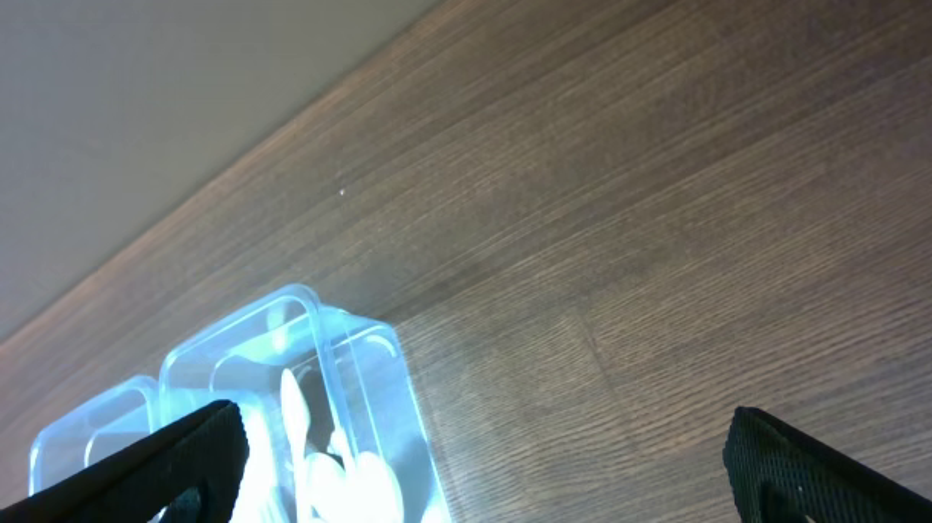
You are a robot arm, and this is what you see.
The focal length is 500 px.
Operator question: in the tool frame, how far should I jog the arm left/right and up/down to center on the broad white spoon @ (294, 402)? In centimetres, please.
left 14.8 cm, down 19.7 cm

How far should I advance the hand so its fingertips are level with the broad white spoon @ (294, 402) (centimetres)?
22.3 cm

